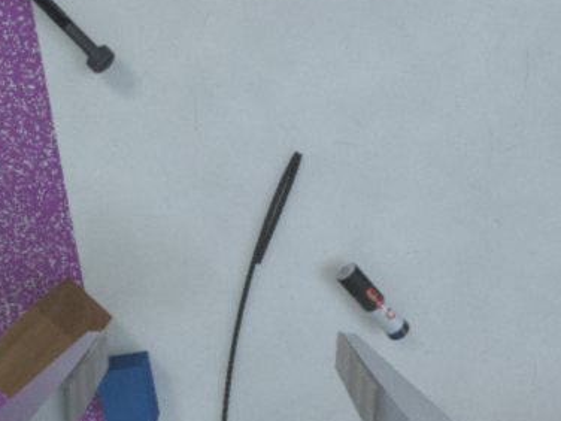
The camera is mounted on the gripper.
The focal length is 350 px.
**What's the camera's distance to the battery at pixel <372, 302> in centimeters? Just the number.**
20.2

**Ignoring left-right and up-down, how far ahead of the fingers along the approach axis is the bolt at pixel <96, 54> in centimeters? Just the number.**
6.2

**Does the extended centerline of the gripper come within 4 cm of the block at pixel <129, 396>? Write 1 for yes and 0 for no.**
0

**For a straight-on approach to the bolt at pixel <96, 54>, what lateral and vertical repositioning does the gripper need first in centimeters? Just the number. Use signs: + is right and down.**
[-6.5, -12.7]

